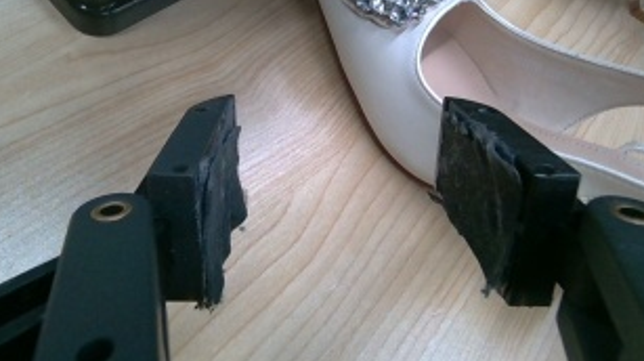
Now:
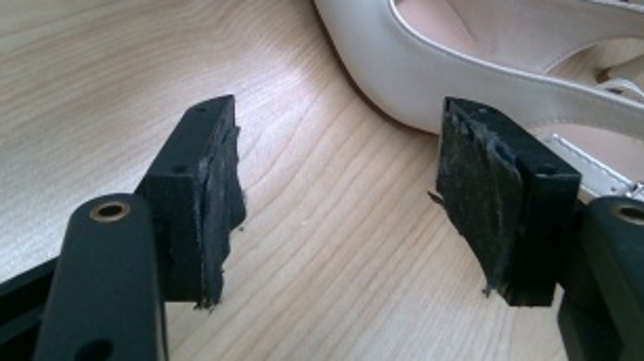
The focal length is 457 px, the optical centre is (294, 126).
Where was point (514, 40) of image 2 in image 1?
[535, 99]
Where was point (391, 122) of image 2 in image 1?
[414, 181]
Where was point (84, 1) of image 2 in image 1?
[119, 69]
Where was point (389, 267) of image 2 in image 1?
[417, 330]
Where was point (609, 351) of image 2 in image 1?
on the gripper
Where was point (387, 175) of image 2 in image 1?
[412, 235]
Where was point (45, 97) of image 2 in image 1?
[85, 172]
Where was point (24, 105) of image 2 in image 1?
[65, 182]
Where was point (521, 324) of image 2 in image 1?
out of view
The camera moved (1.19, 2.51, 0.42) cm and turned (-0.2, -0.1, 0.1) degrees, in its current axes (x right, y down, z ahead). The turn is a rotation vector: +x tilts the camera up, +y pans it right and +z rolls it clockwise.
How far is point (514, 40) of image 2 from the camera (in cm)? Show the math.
In image 1: (535, 99)
Lens distortion: small
Corrected for the turn = (535, 99) rotated by (0.2, 0.1, -0.1) degrees = (536, 97)
Parallax in y = 97 - 40 = 57 px
Pixels from centre = 97 - 126 = -29 px
Depth = (focal length * move down - pixels from centre * move ahead) / parallax = (457 * 2.51 - (-29) * 0.42) / 57 = (1147.07 - (-12.18)) / 57 = 1159.25 / 57 = 20.3 cm
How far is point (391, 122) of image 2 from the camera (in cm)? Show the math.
In image 1: (414, 181)
Lens distortion: small
Corrected for the turn = (414, 181) rotated by (0.2, 0.1, -0.1) degrees = (415, 179)
Parallax in y = 179 - 122 = 57 px
Pixels from centre = 179 - 126 = 53 px
Depth = (focal length * move down - pixels from centre * move ahead) / parallax = (457 * 2.51 - 53 * 0.42) / 57 = (1147.07 - 22.26) / 57 = 1124.81 / 57 = 19.7 cm
